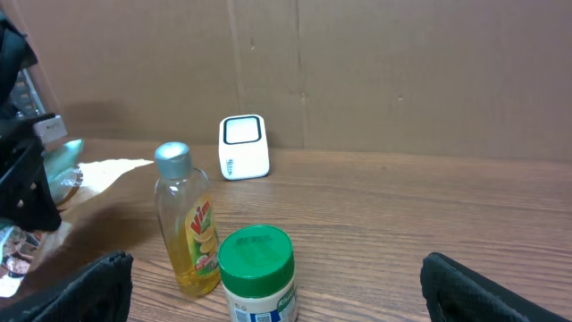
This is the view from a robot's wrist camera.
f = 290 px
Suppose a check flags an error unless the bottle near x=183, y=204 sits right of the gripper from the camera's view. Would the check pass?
no
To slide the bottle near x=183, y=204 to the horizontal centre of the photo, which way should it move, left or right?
right
